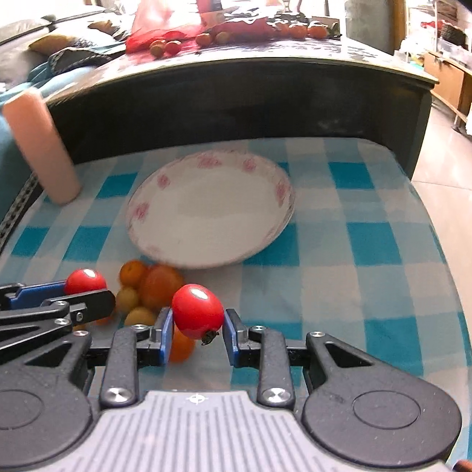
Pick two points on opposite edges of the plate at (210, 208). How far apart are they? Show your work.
Real size ≈ 17.8 cm
Opposite edges: (127, 228), (293, 190)
Size in pixels = sqrt((293 - 127)^2 + (228 - 190)^2) = 170 px
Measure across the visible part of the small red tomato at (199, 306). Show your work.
Real size ≈ 2.6 cm
Opposite edges: (183, 334), (209, 291)
Size in pixels = sqrt((209 - 183)^2 + (334 - 291)^2) = 50 px
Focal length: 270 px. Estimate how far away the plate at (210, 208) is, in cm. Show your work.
Distance = focal length * real size / size in pixels = 270 * 17.8 / 170 = 28.3 cm
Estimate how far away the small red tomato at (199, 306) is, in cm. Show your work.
Distance = focal length * real size / size in pixels = 270 * 2.6 / 50 = 14.0 cm
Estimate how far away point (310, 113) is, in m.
0.32
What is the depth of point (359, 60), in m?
0.24
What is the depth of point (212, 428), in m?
0.05
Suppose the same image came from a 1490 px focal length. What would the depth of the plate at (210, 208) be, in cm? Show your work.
Distance = focal length * real size / size in pixels = 1490 * 17.8 / 170 = 156.0 cm
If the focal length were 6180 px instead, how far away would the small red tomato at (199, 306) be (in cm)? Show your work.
Distance = focal length * real size / size in pixels = 6180 * 2.6 / 50 = 321.4 cm
